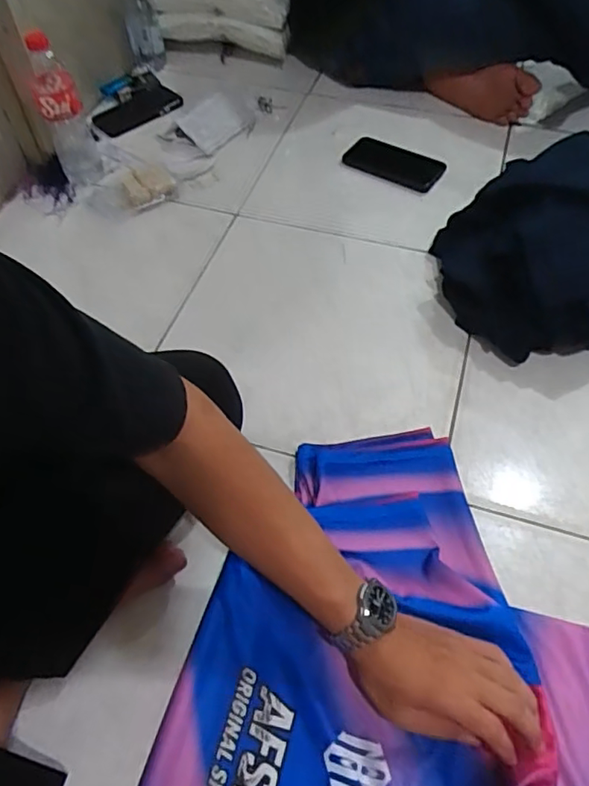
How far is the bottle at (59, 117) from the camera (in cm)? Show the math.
Edge pixels: (30, 30), (91, 184)
Actual size across the line of sight ≈ 25.8 cm
Size in pixels = √((91 − 30)² + (184 − 30)²) = 166 px
Focal length ≈ 560 px
Distance from the camera = focal length × actual size / size in pixels = 560 × 25.8 / 166 = 87.0 cm
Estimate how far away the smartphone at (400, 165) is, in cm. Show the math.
Edge pixels: (348, 149), (439, 180)
Actual size across the line of sight ≈ 16.8 cm
Size in pixels = √((439 − 348)² + (180 − 149)²) = 96 px
Distance from the camera = focal length × actual size / size in pixels = 560 × 16.8 / 96 = 98.0 cm
